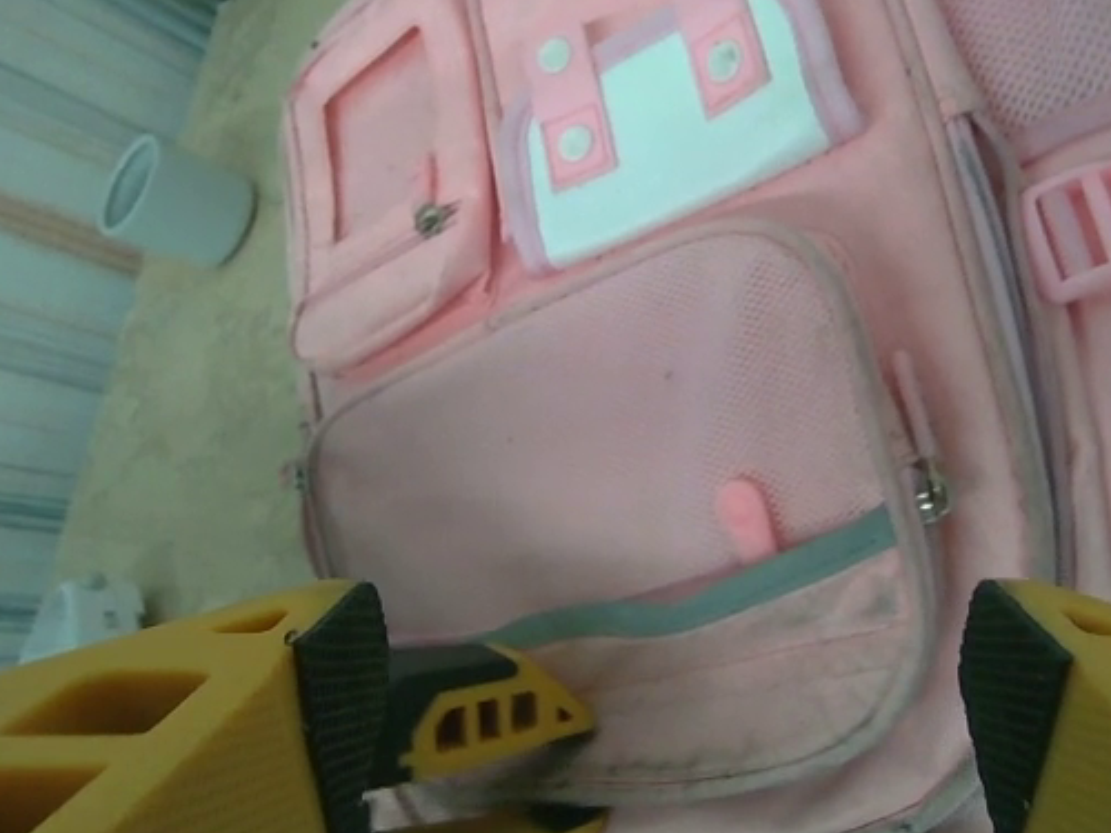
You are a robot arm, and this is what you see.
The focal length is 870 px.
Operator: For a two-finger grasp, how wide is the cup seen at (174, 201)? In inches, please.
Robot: Roughly 3.7 inches.
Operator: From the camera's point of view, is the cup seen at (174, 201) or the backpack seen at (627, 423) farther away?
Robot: The cup.
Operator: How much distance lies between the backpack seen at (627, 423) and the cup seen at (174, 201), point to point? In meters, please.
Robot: Roughly 0.472 meters.
